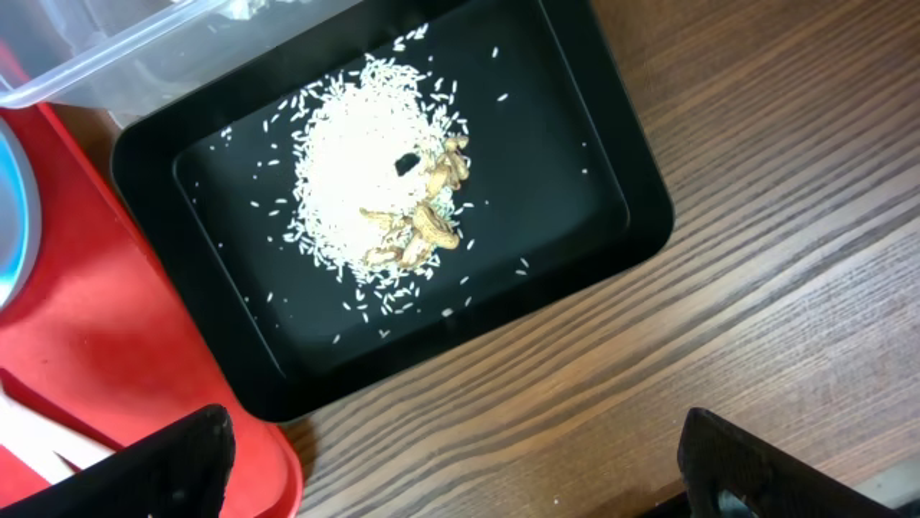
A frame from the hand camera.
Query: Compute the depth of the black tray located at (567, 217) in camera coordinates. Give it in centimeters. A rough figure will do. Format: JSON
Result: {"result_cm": 29}
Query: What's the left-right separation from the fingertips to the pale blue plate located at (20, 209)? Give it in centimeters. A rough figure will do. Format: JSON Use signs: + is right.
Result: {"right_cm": -27}
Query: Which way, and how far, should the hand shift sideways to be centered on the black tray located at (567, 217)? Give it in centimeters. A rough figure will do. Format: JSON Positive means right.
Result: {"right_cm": 7}
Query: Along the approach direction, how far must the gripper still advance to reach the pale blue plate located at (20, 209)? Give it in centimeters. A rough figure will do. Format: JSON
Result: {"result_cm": 19}
